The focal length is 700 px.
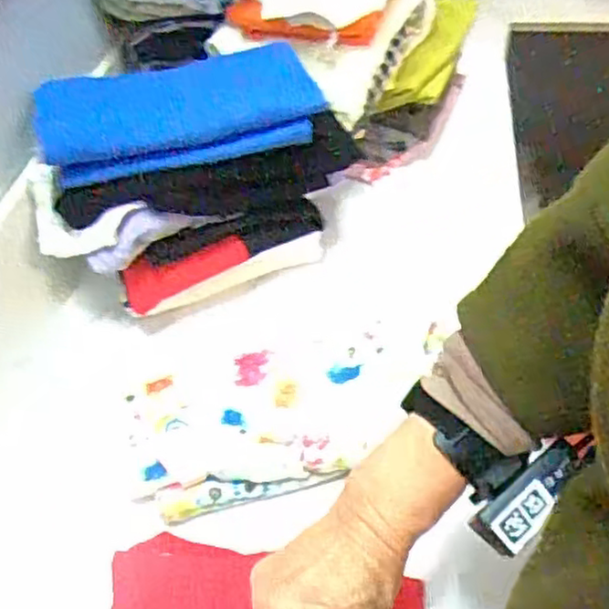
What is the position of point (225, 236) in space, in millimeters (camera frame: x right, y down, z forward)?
(-79, -67, 697)

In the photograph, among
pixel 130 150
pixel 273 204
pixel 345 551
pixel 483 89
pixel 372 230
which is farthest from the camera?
pixel 483 89

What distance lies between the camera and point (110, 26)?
0.827m

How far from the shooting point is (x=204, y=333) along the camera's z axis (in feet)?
2.214

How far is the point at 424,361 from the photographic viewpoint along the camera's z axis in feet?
2.139

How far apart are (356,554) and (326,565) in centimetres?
1.8

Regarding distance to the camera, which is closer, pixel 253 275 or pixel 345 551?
pixel 345 551

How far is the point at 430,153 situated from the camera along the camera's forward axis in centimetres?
91.6

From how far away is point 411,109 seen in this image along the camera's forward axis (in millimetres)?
845

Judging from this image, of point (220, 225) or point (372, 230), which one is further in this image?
point (372, 230)

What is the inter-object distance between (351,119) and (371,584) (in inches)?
21.33

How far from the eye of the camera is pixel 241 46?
30.94 inches

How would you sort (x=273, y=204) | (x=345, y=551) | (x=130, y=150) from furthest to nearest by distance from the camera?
1. (x=273, y=204)
2. (x=130, y=150)
3. (x=345, y=551)

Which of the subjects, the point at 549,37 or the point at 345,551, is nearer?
the point at 345,551

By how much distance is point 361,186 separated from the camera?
89.8cm

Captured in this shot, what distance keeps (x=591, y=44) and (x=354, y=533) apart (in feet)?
2.967

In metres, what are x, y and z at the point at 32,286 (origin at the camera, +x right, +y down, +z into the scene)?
(-0.268, -0.018, 0.688)

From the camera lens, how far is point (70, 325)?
27.89 inches

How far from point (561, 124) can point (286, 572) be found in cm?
89.7

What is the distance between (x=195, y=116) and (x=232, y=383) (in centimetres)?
25.6

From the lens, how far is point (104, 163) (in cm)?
64.6

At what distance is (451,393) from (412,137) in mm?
563

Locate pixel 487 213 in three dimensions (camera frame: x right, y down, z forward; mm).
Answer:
(301, -150, 1151)
